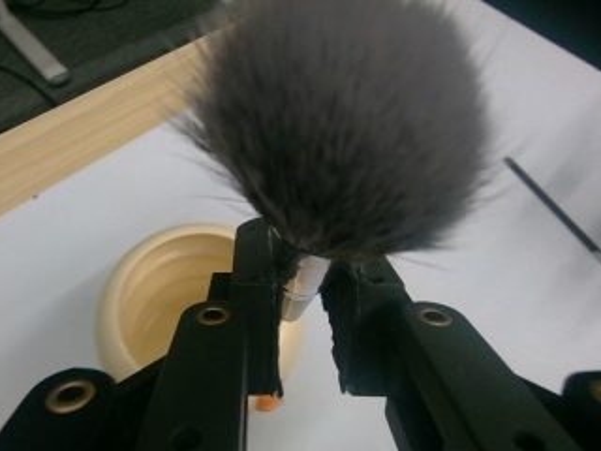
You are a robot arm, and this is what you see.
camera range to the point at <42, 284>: 27 centimeters
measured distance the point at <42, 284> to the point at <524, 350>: 36 centimeters
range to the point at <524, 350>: 33 centimeters
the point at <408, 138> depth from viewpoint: 6 centimeters
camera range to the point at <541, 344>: 33 centimeters
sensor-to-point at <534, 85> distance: 50 centimeters
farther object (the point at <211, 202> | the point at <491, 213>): the point at <491, 213>
